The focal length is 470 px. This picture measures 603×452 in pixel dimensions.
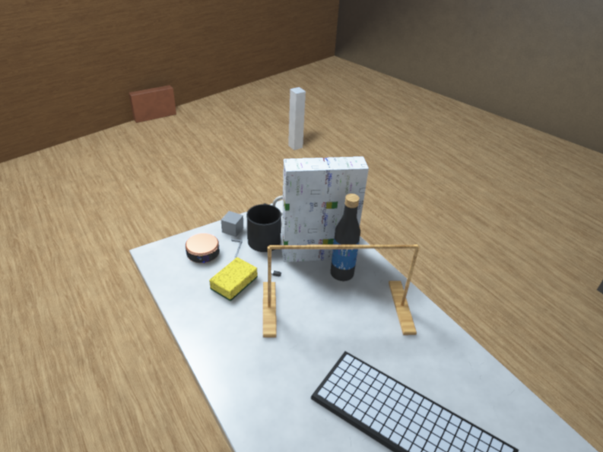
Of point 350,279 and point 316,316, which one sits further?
point 350,279

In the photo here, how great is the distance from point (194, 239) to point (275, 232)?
208 millimetres

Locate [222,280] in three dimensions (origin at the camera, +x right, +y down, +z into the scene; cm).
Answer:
(-18.4, 12.8, 110.5)

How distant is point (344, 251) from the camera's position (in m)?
1.106

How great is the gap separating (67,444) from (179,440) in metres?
0.366

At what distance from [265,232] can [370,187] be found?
176.2 cm

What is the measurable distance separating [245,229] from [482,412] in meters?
0.728

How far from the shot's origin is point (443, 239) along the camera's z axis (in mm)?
2505

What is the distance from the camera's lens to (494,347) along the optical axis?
6.456ft

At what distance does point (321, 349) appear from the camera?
1.007 meters

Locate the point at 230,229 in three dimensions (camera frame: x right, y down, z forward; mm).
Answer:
(-192, 8, 1272)

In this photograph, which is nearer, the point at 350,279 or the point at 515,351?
the point at 350,279

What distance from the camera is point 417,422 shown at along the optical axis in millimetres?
868

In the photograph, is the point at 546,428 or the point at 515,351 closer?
the point at 546,428

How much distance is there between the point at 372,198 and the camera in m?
2.771

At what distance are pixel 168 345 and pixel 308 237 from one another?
1024mm

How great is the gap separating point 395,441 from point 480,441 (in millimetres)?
153

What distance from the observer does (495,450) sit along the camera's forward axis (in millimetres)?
834

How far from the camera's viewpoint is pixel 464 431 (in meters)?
0.861

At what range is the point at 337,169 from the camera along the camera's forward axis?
41.57 inches

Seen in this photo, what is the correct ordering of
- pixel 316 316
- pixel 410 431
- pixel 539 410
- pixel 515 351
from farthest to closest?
pixel 515 351 > pixel 316 316 > pixel 539 410 > pixel 410 431

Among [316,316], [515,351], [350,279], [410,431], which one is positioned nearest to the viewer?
[410,431]

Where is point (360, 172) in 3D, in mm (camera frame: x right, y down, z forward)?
(132, -120, 1069)
